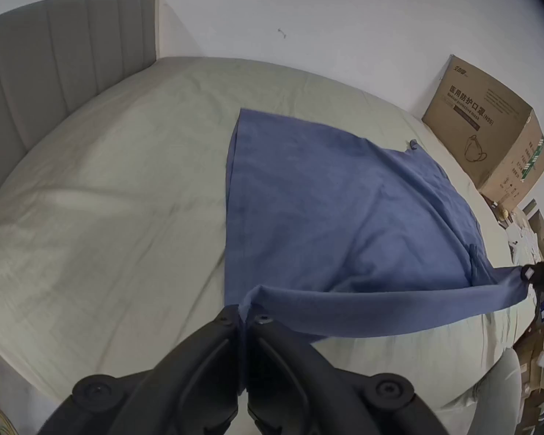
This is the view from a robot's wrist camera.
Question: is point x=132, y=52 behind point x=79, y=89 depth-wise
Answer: yes

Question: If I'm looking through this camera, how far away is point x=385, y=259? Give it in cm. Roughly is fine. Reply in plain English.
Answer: Around 23 centimeters.

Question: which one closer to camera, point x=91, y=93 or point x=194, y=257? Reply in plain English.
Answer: Point x=194, y=257 is the nearer one.

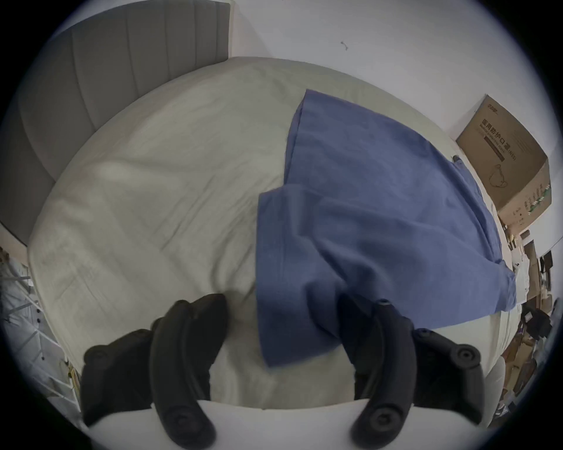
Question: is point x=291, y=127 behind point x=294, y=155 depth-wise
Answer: yes

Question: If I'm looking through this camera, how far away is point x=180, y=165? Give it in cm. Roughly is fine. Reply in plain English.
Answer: Around 14 centimeters.

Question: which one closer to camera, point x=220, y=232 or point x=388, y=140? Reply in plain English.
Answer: Point x=220, y=232 is the nearer one.

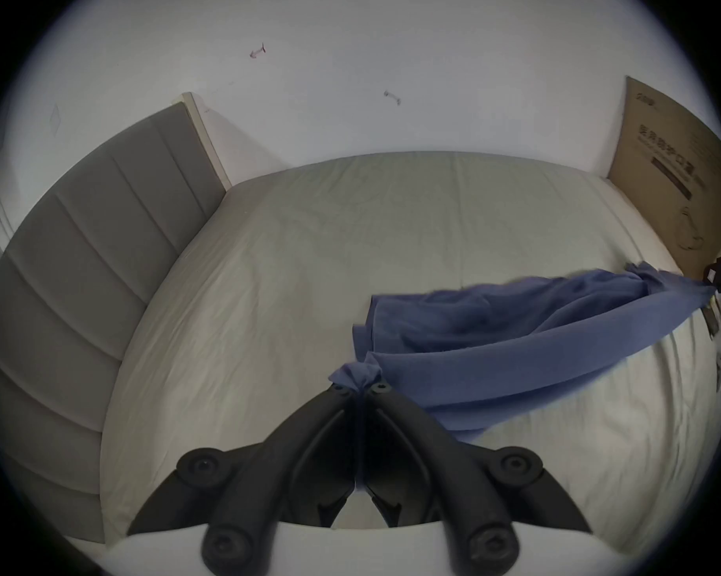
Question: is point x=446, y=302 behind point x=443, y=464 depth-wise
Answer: yes

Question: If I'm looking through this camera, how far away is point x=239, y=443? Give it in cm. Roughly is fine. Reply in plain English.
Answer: Around 18 centimeters.

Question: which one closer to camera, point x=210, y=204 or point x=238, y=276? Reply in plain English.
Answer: Point x=238, y=276 is the nearer one.

